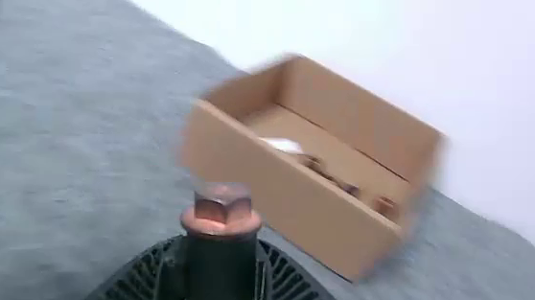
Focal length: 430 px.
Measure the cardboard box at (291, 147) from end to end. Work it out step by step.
True size ≈ 19.2 cm
Edge pixels: (204, 98), (412, 216)
Apparent size = √((412 − 204)² + (216 − 98)²) = 239 px
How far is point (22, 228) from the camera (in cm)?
28.8
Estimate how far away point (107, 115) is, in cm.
39.8
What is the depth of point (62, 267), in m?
0.276
